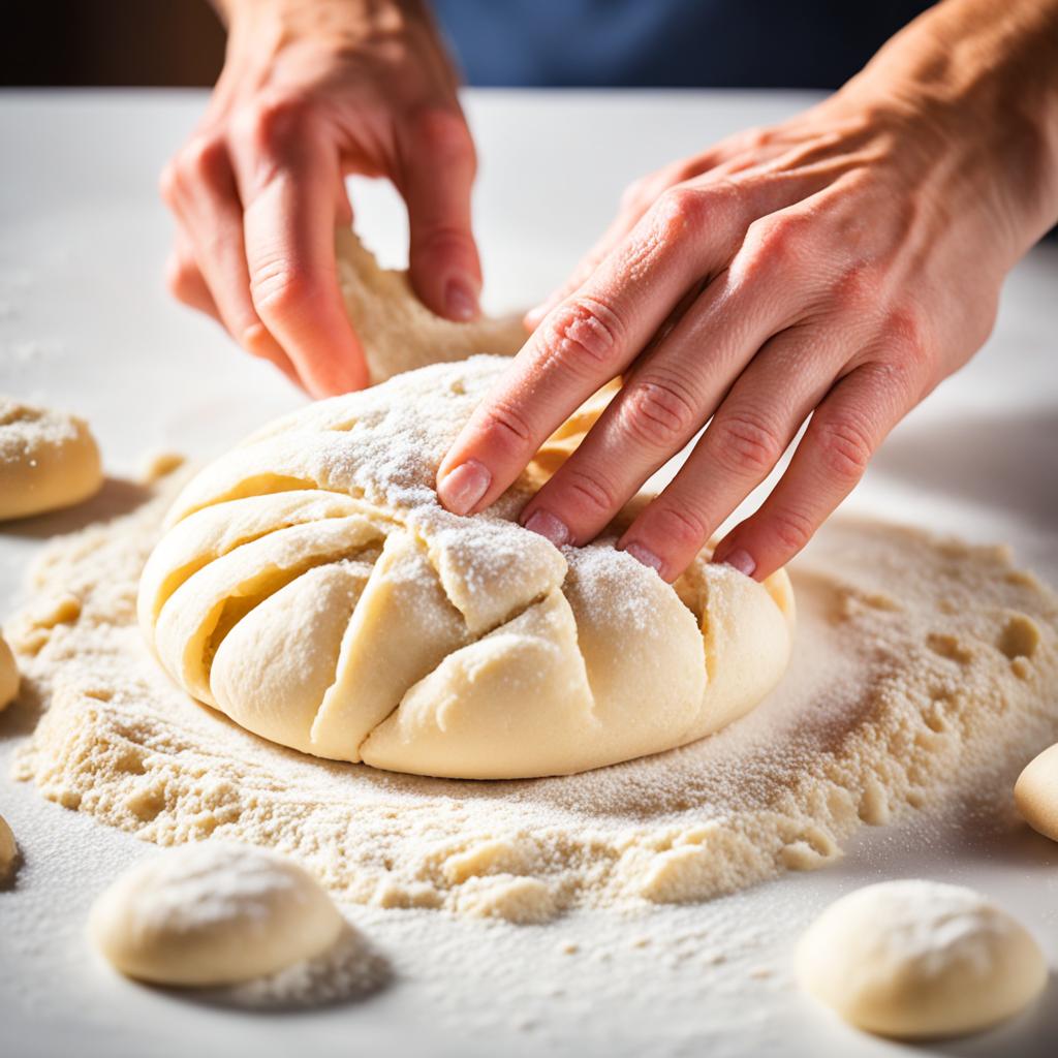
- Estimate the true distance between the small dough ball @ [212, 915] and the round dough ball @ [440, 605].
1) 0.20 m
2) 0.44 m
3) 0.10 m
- 3
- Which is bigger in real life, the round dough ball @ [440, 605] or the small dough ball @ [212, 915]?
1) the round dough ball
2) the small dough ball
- 1
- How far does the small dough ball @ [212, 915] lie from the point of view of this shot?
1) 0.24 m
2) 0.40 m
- 2
